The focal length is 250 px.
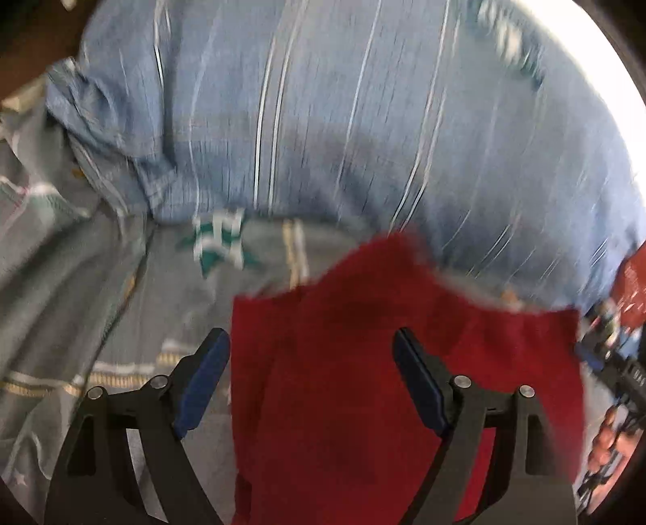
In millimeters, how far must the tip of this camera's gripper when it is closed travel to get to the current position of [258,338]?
41

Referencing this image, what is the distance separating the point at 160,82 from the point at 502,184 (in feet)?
1.24

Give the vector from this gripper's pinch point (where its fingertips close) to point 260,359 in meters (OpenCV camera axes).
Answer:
(-0.031, 0.023, 0.011)

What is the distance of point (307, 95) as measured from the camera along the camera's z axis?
182mm

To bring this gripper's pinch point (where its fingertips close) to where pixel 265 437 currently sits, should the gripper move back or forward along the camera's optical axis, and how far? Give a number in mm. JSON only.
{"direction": "back", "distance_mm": 20}

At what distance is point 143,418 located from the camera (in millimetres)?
50

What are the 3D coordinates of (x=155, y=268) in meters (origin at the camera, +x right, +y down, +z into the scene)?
(-0.144, 0.003, 0.198)

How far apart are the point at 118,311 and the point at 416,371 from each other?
211mm

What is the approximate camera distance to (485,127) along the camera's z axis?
7.49 inches

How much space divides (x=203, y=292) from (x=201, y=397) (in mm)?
111

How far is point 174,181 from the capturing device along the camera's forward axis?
22.6cm

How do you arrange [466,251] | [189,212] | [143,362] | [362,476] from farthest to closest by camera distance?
[466,251] → [189,212] → [143,362] → [362,476]

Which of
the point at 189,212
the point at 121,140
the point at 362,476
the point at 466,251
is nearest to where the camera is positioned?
the point at 362,476

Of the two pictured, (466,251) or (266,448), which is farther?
(466,251)

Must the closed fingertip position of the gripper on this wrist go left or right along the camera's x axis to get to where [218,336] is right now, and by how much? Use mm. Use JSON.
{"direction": "left", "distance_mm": 39}

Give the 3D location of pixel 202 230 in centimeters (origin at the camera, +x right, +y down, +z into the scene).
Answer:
(-9.8, -3.0, 20.7)

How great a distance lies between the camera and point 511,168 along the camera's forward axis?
0.21 meters

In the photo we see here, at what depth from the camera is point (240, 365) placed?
137 mm

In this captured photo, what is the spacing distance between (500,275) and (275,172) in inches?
13.07

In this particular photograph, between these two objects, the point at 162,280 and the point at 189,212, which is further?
the point at 189,212

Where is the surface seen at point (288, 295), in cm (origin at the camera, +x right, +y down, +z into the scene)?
(-1.7, 2.2, 18.1)

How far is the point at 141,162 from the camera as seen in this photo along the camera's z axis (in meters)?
0.19

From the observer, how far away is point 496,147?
19.9 cm

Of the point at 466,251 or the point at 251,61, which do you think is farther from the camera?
the point at 466,251

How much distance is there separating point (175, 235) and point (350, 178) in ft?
0.59

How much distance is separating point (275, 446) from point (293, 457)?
12 mm

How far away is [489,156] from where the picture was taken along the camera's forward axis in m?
0.20
